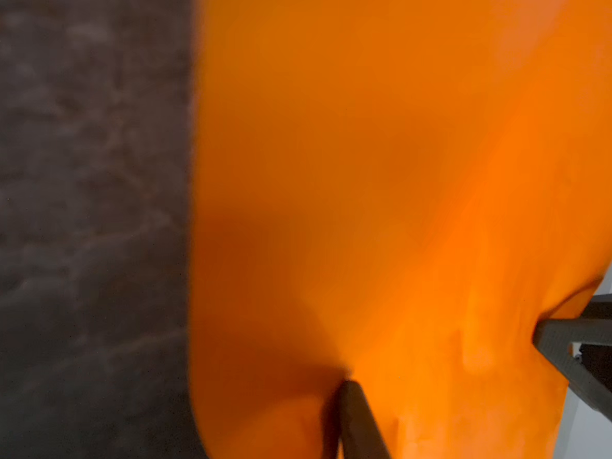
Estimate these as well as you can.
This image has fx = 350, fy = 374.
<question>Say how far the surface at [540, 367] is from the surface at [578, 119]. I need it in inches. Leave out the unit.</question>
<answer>5.1</answer>
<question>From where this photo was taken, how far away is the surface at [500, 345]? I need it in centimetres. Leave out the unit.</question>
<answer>15.9</answer>
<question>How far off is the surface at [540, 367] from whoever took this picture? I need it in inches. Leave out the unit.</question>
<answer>7.5</answer>
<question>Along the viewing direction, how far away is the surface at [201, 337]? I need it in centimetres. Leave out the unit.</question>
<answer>7.8</answer>
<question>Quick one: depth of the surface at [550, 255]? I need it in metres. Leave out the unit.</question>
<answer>0.161</answer>
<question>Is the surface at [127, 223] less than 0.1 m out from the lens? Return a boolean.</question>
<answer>true</answer>
